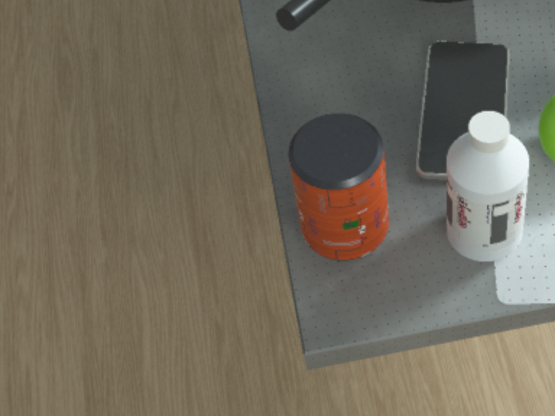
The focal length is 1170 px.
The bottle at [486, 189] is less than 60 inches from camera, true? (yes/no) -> yes
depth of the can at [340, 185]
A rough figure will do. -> 35 inches
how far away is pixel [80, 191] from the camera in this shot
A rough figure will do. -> 77 inches
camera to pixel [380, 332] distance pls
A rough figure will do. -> 36 inches
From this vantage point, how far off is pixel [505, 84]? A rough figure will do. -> 41 inches
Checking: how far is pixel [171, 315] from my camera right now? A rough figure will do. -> 70 inches
